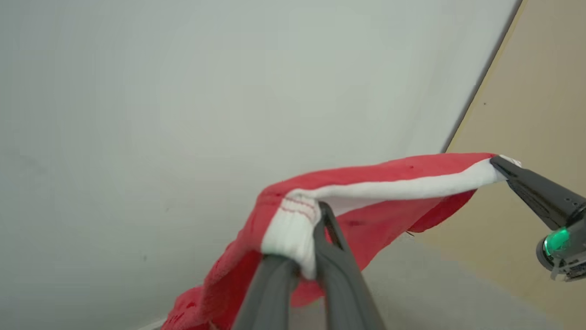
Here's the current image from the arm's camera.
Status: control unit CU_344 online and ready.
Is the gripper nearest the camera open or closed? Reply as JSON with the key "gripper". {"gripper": "closed"}
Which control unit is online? CU_344
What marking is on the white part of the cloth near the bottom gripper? It has thin reddish stitched lines across it.
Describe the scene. A red cloth with white edges is held up by dark grippers in front of a plain, pale surface. One gripper is close to the camera at the bottom, and another, with a green light on its arm, reaches in from the right. A tan panel fills the upper right side.
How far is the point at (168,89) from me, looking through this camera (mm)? 309 mm
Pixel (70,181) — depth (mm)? 282 mm
